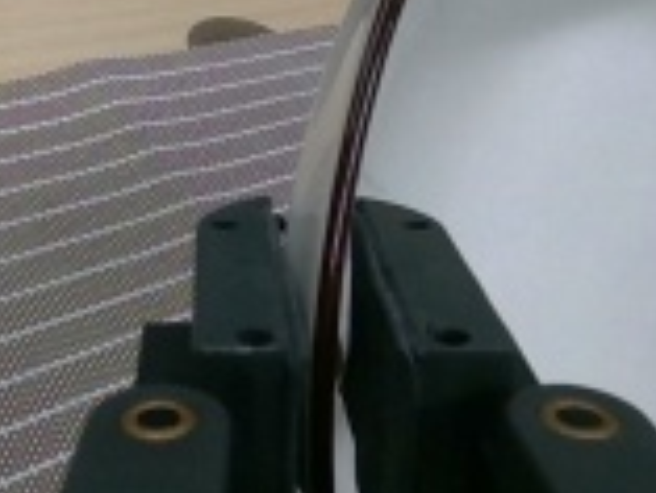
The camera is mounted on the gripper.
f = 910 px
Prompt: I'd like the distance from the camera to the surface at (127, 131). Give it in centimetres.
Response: 31.8

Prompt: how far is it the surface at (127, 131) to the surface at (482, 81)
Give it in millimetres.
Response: 196

